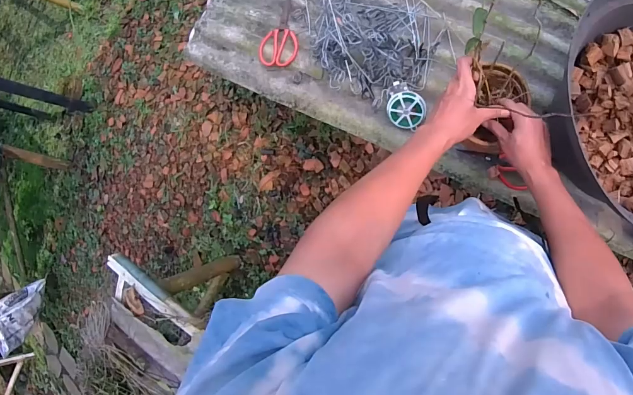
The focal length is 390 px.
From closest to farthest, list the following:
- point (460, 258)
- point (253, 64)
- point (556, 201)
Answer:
point (460, 258)
point (556, 201)
point (253, 64)

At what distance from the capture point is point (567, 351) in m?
0.22

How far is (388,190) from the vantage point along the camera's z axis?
0.45m

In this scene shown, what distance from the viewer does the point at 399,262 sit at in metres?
0.43

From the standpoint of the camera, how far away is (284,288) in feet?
1.08

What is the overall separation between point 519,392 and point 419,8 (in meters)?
0.84

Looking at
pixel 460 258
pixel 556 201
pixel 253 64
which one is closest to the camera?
pixel 460 258

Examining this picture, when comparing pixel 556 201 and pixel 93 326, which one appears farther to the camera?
pixel 93 326

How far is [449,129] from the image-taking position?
52.1cm

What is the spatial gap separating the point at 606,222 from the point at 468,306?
67.6cm

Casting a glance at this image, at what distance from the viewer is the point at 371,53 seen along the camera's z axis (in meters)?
0.79

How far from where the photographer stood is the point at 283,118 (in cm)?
154.1

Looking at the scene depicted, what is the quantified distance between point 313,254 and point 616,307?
1.115 feet

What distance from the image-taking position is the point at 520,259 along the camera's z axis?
14.95 inches

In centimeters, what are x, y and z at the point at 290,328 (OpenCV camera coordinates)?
(-2.2, 9.6, 27.6)

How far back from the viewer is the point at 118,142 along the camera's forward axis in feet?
5.82

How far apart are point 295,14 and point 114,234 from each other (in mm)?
1468

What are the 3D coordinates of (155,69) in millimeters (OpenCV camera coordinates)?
(-806, -580, 1698)

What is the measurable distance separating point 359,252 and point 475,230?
0.455ft

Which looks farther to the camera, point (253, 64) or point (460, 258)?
point (253, 64)

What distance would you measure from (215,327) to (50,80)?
2291 mm

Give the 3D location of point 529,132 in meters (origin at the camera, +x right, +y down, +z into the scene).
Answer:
(0.316, -0.096, 0.514)
